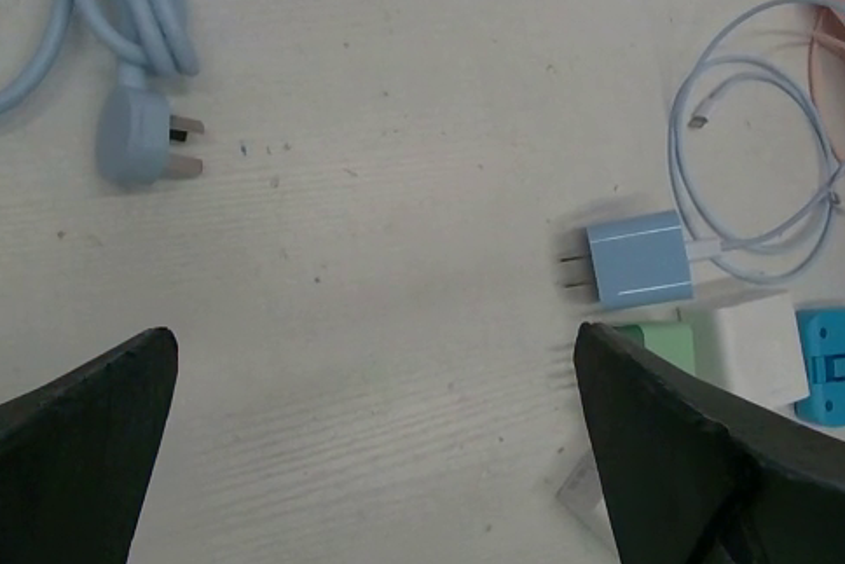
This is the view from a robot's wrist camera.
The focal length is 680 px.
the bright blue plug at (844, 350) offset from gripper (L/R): Right: 9.8 inches
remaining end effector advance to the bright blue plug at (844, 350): 4.5 inches
